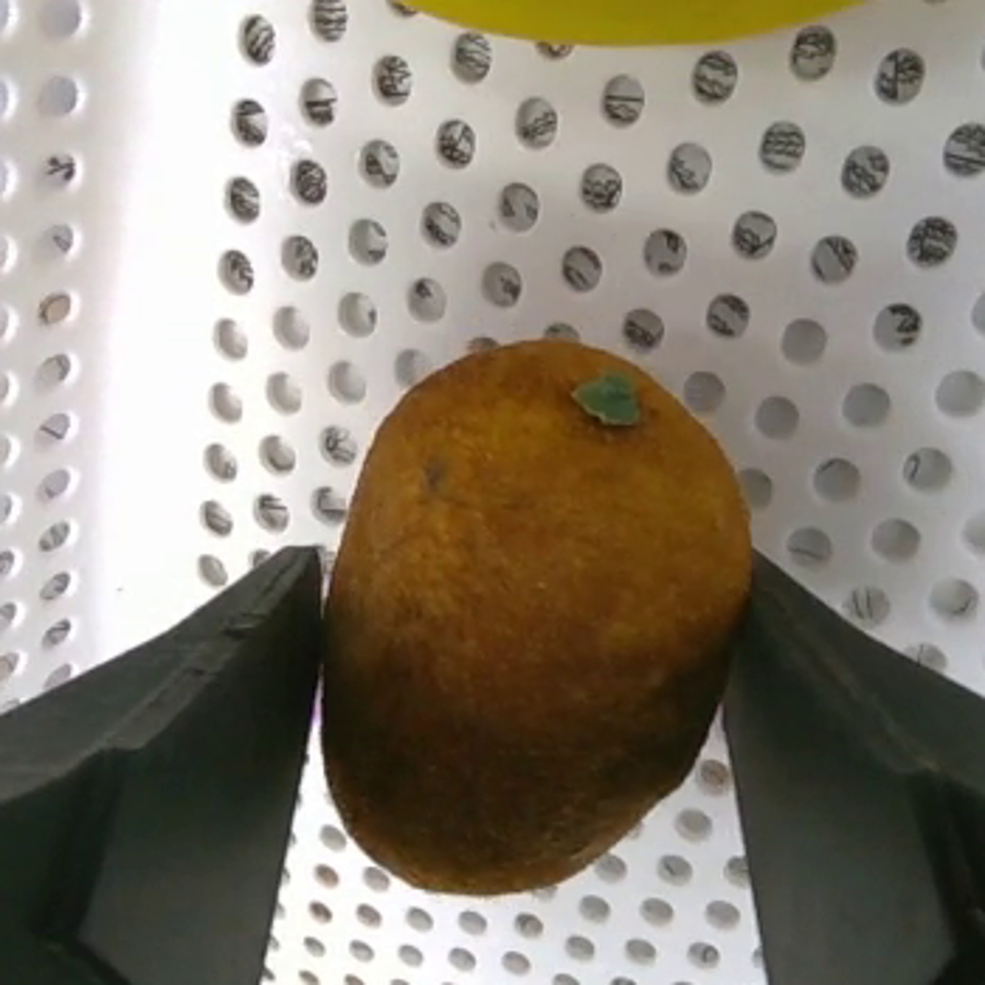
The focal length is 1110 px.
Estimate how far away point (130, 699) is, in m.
0.091
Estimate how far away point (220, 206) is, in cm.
16.8
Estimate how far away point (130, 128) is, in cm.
16.2
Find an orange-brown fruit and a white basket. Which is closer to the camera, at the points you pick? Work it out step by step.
Orange-brown fruit: at (541, 578), depth ≈ 11.1 cm
White basket: at (66, 212), depth ≈ 16.1 cm
Depths: 11.1 < 16.1
Closer to the camera: orange-brown fruit
